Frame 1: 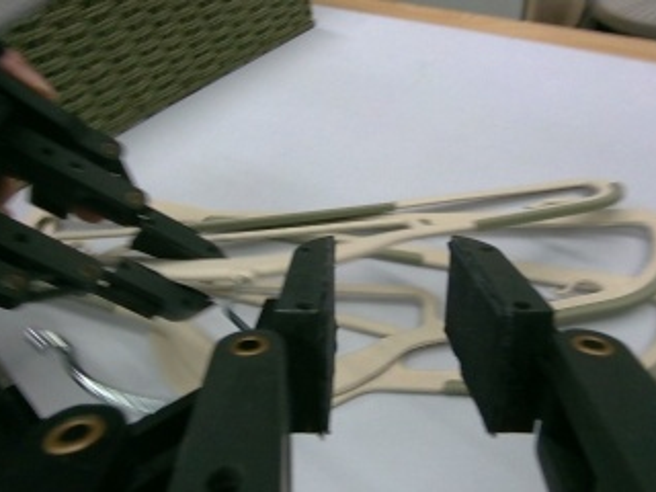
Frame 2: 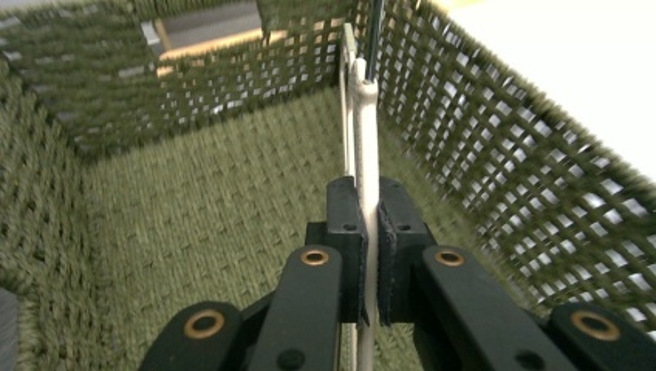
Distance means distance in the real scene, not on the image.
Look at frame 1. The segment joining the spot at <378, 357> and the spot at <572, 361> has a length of 156 millimetres.
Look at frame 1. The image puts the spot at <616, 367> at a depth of 62 millimetres.
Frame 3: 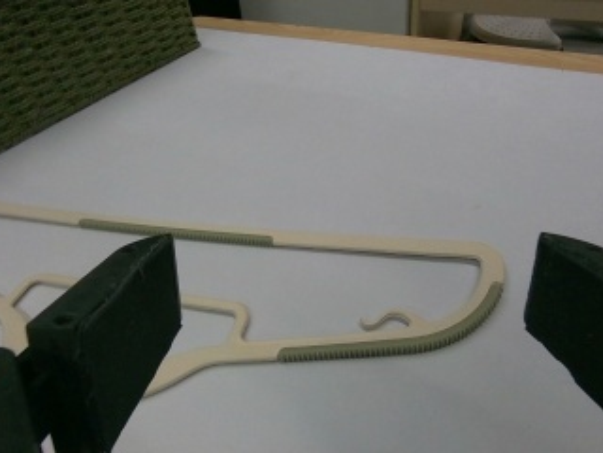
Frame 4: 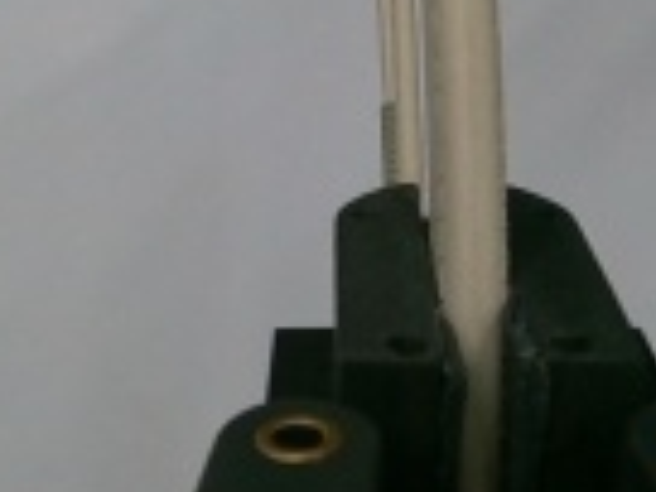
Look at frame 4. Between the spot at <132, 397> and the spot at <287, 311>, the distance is 54 millimetres.
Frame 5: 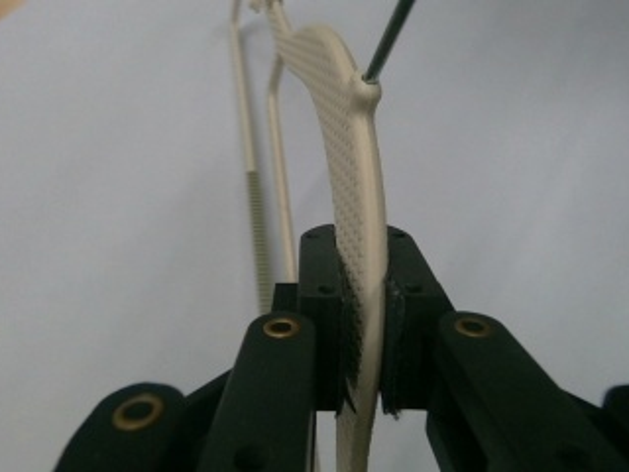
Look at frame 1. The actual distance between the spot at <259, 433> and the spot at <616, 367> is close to 51 millimetres.
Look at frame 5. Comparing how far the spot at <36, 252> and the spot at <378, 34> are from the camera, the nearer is the spot at <36, 252>.
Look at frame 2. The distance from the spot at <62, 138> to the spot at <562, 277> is 345 millimetres.
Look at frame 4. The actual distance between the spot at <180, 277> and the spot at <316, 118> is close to 83 millimetres.
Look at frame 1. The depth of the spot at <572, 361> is 64 millimetres.
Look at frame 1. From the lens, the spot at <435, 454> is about 184 millimetres away.
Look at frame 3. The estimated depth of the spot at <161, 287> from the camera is 89 millimetres.
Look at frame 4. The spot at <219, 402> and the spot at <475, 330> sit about 234 millimetres from each other.
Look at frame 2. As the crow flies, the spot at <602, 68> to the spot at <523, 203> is 303 millimetres.
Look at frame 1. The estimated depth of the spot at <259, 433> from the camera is 54 millimetres.
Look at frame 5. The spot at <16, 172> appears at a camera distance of 254 millimetres.
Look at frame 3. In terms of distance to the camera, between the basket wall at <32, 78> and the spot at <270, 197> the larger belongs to the basket wall at <32, 78>.
